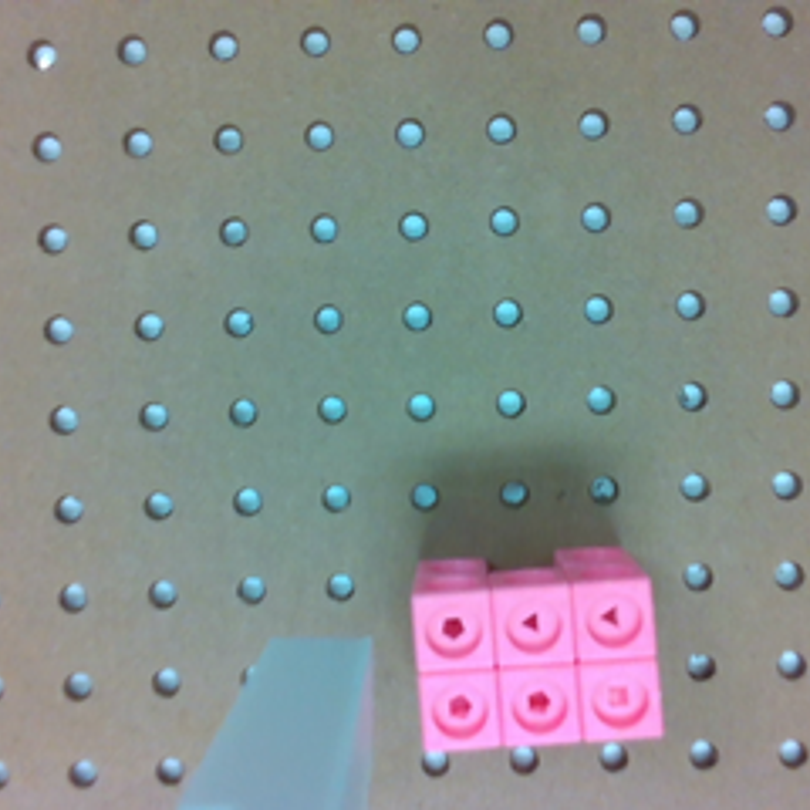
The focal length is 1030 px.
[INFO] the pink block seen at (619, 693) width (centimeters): 1.9
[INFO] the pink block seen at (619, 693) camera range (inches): 10.0
